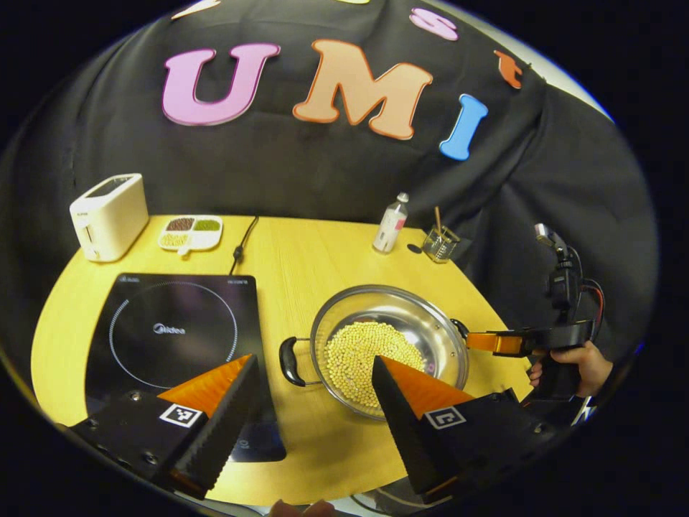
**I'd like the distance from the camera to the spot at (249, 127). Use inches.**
The depth is 16.7 in.

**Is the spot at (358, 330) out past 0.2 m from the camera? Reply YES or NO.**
YES

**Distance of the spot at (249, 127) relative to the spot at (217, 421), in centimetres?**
Somewhere around 58.8 cm.

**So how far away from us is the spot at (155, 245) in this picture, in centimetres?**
It's roughly 40.9 cm from the lens.

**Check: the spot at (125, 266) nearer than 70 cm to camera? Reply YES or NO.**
YES

